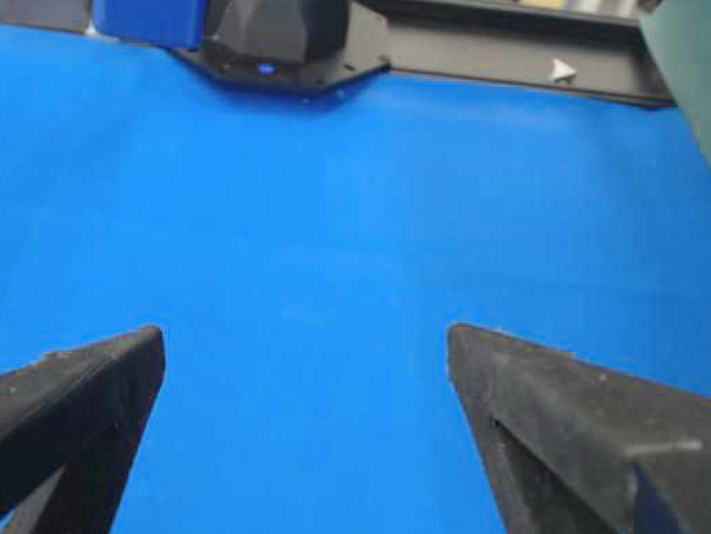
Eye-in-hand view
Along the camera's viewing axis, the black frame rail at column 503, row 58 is 82.4 cm out.
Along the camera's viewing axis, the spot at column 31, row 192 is 57.7 cm out.
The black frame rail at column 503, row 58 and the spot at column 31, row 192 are 44.6 cm apart.
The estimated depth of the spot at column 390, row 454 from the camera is 47.1 cm.
